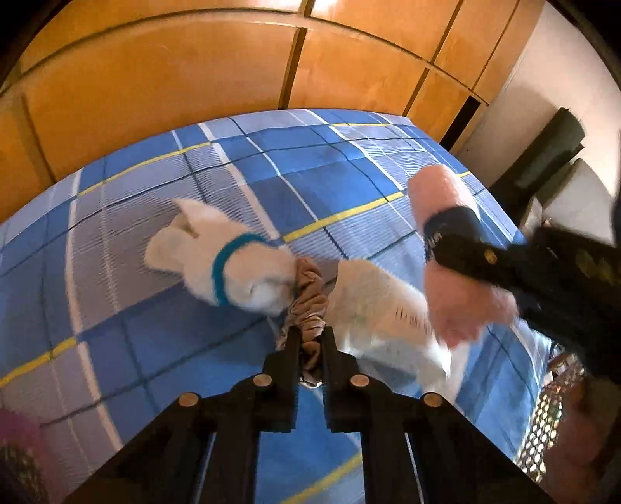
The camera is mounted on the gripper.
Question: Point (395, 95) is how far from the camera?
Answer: It's about 0.399 metres away.

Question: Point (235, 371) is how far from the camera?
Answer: It's about 0.122 metres away.

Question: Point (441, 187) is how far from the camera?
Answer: It's about 0.123 metres away.

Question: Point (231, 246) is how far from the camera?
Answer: It's about 0.113 metres away.

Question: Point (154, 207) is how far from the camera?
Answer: It's about 0.160 metres away.

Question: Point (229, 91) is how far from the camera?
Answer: It's about 0.240 metres away.

